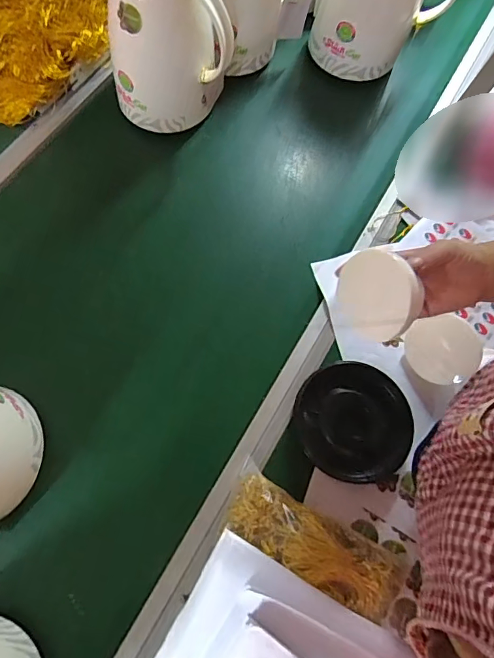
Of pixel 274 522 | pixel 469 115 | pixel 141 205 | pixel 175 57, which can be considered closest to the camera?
pixel 274 522

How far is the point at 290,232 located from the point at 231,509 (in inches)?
15.50

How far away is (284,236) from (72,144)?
1.170ft

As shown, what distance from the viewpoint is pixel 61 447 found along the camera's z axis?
1.875 feet

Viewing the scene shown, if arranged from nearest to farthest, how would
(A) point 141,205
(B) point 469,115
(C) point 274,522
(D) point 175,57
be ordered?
(C) point 274,522 < (D) point 175,57 < (A) point 141,205 < (B) point 469,115

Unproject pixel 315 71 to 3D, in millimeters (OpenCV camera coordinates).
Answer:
(122, -476, 742)

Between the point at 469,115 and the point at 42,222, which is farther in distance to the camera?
the point at 469,115

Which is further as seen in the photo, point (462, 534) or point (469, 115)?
point (469, 115)

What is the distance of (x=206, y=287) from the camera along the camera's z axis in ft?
2.130

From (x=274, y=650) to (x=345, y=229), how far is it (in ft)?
1.702

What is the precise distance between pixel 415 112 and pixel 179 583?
0.804 m

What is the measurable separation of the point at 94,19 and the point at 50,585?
2.678 ft

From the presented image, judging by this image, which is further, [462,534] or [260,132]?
[260,132]

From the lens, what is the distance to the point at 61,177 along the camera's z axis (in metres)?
0.598

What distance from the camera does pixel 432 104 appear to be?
766 mm

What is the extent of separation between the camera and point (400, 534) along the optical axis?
55.3 cm

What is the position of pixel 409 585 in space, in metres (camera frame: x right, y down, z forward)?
(0.178, 0.281, 0.539)

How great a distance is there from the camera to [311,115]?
722 millimetres

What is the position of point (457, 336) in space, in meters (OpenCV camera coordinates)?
(0.292, 0.001, 0.635)

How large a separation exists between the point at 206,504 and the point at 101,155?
0.520 m

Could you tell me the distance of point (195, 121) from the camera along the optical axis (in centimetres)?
65.7

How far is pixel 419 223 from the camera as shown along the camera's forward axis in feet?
2.188

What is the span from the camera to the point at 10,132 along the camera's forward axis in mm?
646
